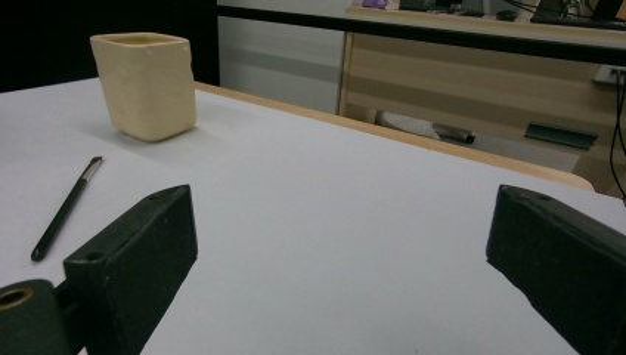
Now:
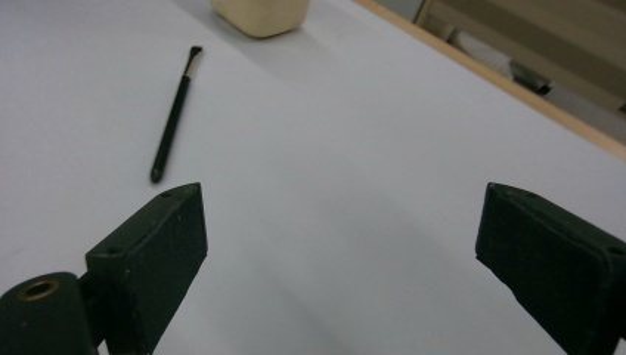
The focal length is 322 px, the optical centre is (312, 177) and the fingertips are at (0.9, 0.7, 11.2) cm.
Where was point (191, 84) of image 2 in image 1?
[87, 183]
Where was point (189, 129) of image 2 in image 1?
[79, 215]
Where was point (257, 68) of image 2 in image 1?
[152, 162]
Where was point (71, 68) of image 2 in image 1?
out of view
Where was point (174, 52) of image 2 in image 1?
[75, 164]
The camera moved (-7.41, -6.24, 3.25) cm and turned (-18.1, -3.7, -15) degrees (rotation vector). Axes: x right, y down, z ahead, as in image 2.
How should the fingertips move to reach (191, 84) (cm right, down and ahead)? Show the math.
Same point in image 1: (87, 183)
Lens distortion: small
Without the rotation = (87, 183) rotated by (18.1, 3.7, 15) degrees = (121, 22)
Parallax in x = 121 - 191 = -70 px
Pixels from centre = 121 - 312 = -191 px
Depth = (focal length * move right - pixels from centre * move ahead) / parallax = (322 * (-7.41) - (-191) * 3.25) / (-70) = (-2386.02 - (-620.75)) / (-70) = -1765.27 / (-70) = 25.2 cm
Right of the camera = (x - centre x) * depth / focal length = (191 - 312) * 25.2 / 322 = -9.5 cm
Down from the camera = (y - centre y) * depth / focal length = (84 - 177) * 25.2 / 322 = -7.3 cm
From the fingertips = (right, down, depth) - fingertips = (-9.5, -7.3, 25.2) - (0.9, 0.7, 11.2) = (-10.4, -8.0, 14.0) cm
Is that point where the fingertips would close? no
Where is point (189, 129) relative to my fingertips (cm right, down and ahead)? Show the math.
Same point in image 1: (79, 215)
Lens distortion: small
Without the rotation = (79, 215) rotated by (18.1, 3.7, 15) degrees = (112, 54)
Parallax in x = 112 - 189 = -77 px
Pixels from centre = 112 - 312 = -200 px
Depth = (focal length * move right - pixels from centre * move ahead) / parallax = (322 * (-7.41) - (-200) * 3.25) / (-77) = (-2386.02 - (-650)) / (-77) = -1736.02 / (-77) = 22.5 cm
Right of the camera = (x - centre x) * depth / focal length = (189 - 312) * 22.5 / 322 = -8.6 cm
Down from the camera = (y - centre y) * depth / focal length = (129 - 177) * 22.5 / 322 = -3.4 cm
From the fingertips = (right, down, depth) - fingertips = (-8.6, -3.4, 22.5) - (0.9, 0.7, 11.2) = (-9.5, -4.1, 11.3) cm
Is that point where the fingertips would close? no
